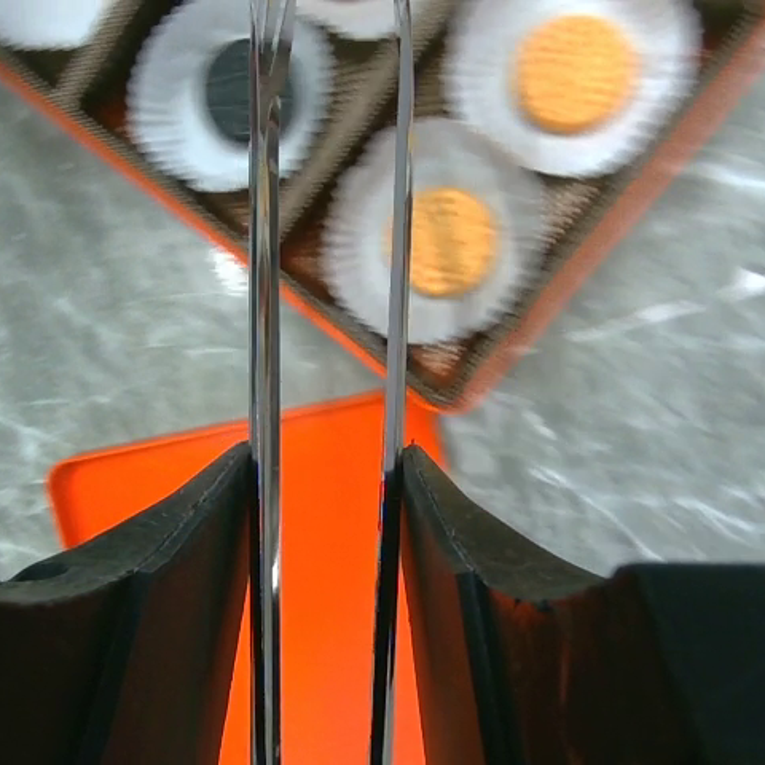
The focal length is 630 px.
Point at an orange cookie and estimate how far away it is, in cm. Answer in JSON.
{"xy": [579, 59], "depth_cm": 26.4}
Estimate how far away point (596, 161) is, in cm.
26.6
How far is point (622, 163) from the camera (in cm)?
26.4
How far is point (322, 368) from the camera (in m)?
0.309
